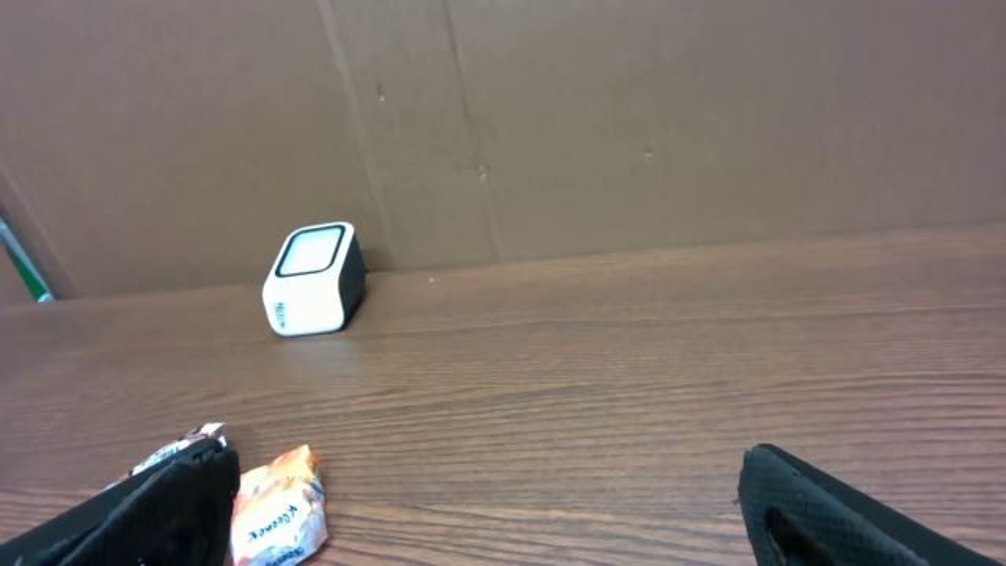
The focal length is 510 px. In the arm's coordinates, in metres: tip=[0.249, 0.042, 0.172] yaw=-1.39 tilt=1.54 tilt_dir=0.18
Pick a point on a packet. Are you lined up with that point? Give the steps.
Packet: at (277, 521)
Where the gripper would land if lowered straight down: below the picture
Offset right in the picture ≈ -0.160 m
Offset up in the picture ≈ 0.134 m
Picture right, in the arm's axes = (cos(yaw), sin(yaw)) = (cos(-1.39), sin(-1.39)) = (0.180, -0.984)
Picture up, in the arm's axes = (-sin(yaw), cos(yaw)) = (0.984, 0.180)
Move = offset right · picture right + offset up · picture up = -0.160 · (0.180, -0.984) + 0.134 · (0.984, 0.180) = (0.103, 0.182) m
New position = tip + move = (0.249, 0.042) + (0.103, 0.182) = (0.352, 0.224) m
Length of the move = √(0.103² + 0.182²) = 0.209 m
Lined up (within 0.02 m)? 0.209 ≥ 0.02, so no
